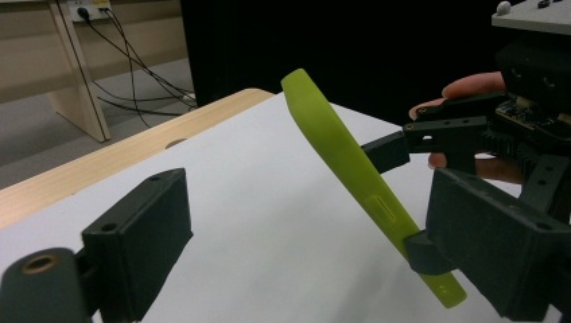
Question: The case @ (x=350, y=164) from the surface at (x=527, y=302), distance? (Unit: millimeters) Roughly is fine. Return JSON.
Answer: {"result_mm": 64}

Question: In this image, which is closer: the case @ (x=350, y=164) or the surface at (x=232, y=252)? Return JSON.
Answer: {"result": "case @ (x=350, y=164)"}

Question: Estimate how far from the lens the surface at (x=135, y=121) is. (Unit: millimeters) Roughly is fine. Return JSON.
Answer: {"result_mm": 1729}

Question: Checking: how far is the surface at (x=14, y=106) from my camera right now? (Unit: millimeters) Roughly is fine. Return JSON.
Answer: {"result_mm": 1843}

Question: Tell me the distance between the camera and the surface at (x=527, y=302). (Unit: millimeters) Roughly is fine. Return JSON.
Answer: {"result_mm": 61}

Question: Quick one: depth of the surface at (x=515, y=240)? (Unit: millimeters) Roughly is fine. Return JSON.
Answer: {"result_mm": 61}

